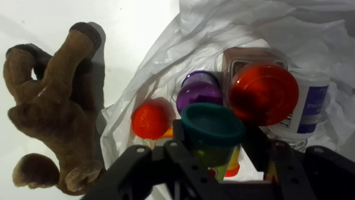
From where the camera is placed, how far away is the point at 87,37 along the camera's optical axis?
23.0 centimetres

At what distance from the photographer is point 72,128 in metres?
0.236

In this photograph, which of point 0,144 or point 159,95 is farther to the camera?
point 0,144

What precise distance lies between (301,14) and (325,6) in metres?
0.019

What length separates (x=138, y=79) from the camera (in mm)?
208

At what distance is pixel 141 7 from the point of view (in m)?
0.237

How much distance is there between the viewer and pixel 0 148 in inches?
13.27

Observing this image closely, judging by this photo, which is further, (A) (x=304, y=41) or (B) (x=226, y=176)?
(B) (x=226, y=176)

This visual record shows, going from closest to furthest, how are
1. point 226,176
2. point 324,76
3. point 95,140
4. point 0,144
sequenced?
point 324,76
point 226,176
point 95,140
point 0,144

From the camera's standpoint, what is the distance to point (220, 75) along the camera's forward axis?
0.243m

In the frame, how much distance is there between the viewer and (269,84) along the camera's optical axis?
0.462 feet

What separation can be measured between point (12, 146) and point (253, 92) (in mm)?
369

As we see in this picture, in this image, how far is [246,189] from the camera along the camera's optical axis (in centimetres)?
9.2

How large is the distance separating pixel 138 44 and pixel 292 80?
0.172 meters

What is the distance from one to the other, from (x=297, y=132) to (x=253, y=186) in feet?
0.478

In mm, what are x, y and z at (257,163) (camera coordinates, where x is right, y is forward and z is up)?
(51, 137, -40)

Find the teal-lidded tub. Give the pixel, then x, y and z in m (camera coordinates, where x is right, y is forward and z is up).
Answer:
[213,137], at (0.024, 0.141, -0.024)

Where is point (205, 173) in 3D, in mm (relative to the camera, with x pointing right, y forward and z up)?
(12, 92, -32)
